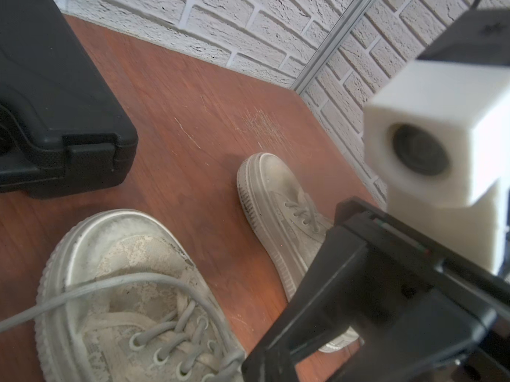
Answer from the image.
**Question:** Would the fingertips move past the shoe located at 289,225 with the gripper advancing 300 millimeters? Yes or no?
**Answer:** yes

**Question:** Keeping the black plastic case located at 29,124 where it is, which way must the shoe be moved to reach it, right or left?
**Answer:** left

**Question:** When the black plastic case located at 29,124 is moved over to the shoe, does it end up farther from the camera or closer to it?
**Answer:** farther

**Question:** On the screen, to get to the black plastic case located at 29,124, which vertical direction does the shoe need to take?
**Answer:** up

